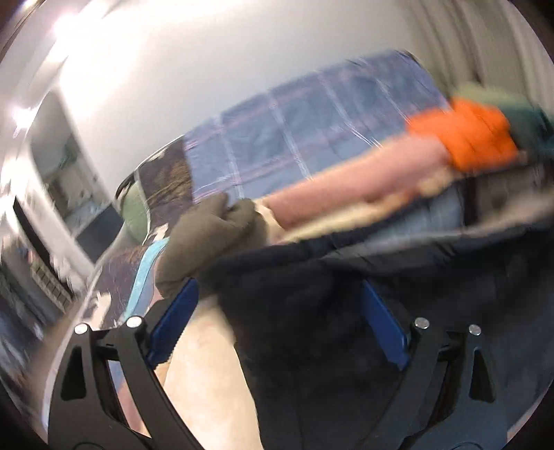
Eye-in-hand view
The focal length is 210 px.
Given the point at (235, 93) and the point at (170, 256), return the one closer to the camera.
point at (170, 256)
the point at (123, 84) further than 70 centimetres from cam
Yes.
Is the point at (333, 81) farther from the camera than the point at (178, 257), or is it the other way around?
point at (333, 81)
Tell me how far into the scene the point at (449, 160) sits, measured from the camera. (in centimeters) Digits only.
33.9
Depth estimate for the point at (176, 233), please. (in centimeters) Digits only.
44.9
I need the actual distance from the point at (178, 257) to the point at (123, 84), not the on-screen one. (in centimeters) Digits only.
153.7
